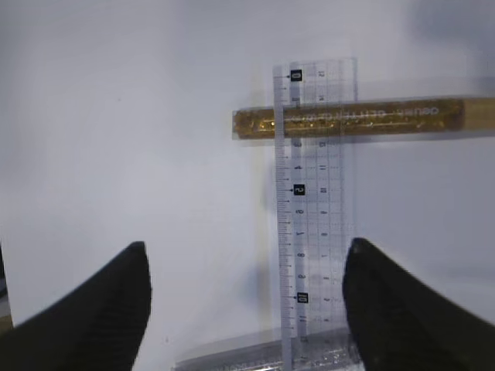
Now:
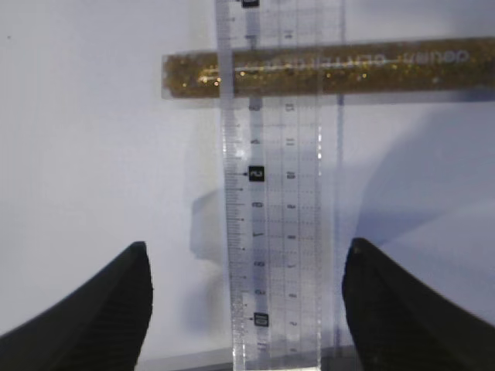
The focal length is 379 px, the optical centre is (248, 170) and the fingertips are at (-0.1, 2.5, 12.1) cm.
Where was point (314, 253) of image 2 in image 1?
[340, 245]
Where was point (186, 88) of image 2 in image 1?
[250, 132]
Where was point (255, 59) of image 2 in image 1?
[298, 113]
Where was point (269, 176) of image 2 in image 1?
[308, 191]
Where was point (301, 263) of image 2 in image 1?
[331, 253]
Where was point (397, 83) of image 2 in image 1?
[393, 128]
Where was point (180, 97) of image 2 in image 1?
[245, 138]
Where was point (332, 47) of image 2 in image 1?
[350, 105]
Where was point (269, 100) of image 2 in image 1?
[308, 139]
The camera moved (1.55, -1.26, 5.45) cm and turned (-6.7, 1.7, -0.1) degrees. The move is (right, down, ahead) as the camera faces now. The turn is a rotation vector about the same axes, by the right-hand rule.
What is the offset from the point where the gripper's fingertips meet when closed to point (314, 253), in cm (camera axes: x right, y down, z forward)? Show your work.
Same point in image 1: (340, 245)
Lens distortion: small
Corrected for the turn = (340, 245) rotated by (6.7, -1.7, 0.1) degrees = (327, 200)
Disparity in y = 200 − 253 = -53 px
Pixels from centre = 200 − 170 = 30 px
Depth = (focal length × move down − pixels from centre × move ahead) / disparity = (379 × (-1.26) − 30 × 5.45) / (-53) = (-477.54 − 163.5) / (-53) = -641.04 / (-53) = 12.1 cm
Right of the camera = (x − centre x) × depth / focal length = (314 − 248) × 12.1 / 379 = 2.1 cm
Down from the camera = (y − centre y) × depth / focal length = (253 − 170) × 12.1 / 379 = 2.6 cm
Offset = (right, down, depth) − fingertips = (2.1, 2.6, 12.1) − (-0.1, 2.5, 12.1) = (2.2, 0.1, 0.0) cm
Between the fingers? maybe
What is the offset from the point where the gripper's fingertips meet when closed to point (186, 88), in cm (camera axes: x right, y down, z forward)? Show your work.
Same point in image 1: (250, 132)
Lens distortion: small
Corrected for the turn = (250, 132) rotated by (6.7, -1.7, 0.1) degrees = (239, 86)
Disparity in x = 239 − 186 = 53 px
Pixels from centre = 239 − 248 = -9 px
Depth = (focal length × move right − pixels from centre × move ahead) / disparity = (379 × 1.55 − (-9) × 5.45) / 53 = (587.45 − (-49.05)) / 53 = 636.5 / 53 = 12.0 cm
Right of the camera = (x − centre x) × depth / focal length = (186 − 248) × 12.0 / 379 = -2.0 cm
Down from the camera = (y − centre y) × depth / focal length = (88 − 170) × 12.0 / 379 = -2.6 cm
Offset = (right, down, depth) − fingertips = (-2.0, -2.6, 12.0) − (-0.1, 2.5, 12.1) = (-1.9, -5.1, -0.1) cm
Between the fingers? no
